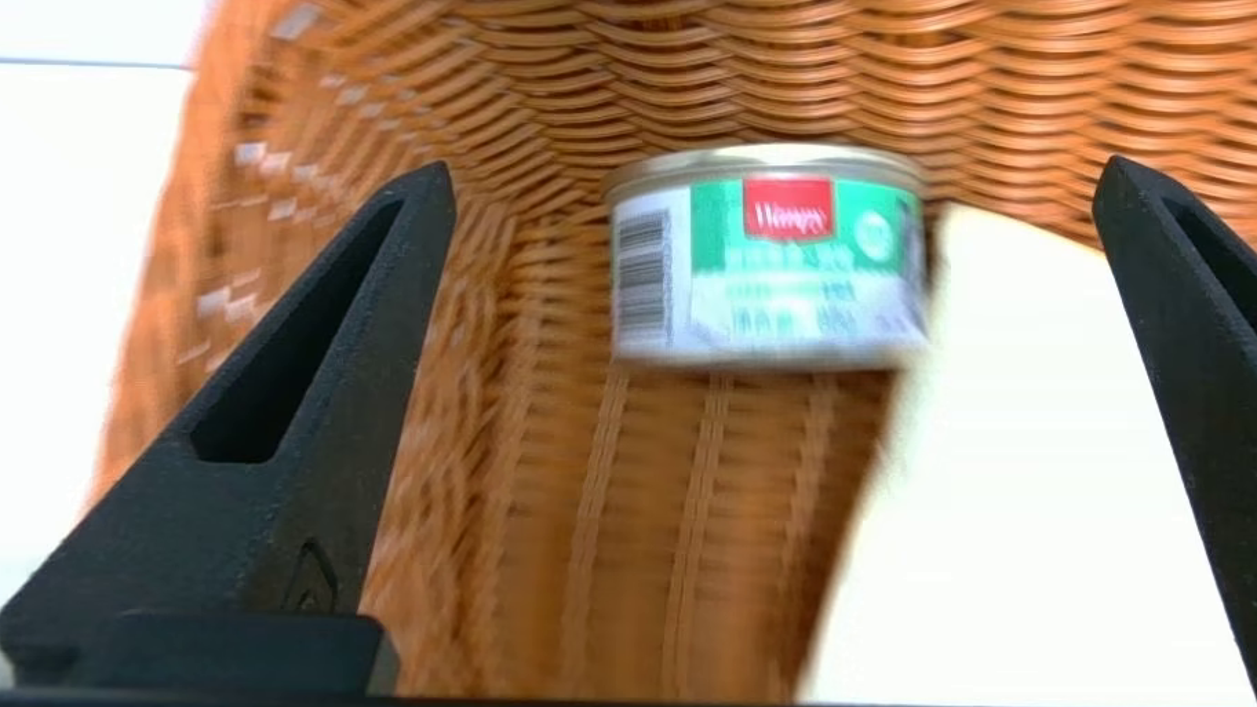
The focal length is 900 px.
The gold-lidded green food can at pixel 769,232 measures 47 mm across.
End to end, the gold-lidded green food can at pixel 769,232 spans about 70 mm.
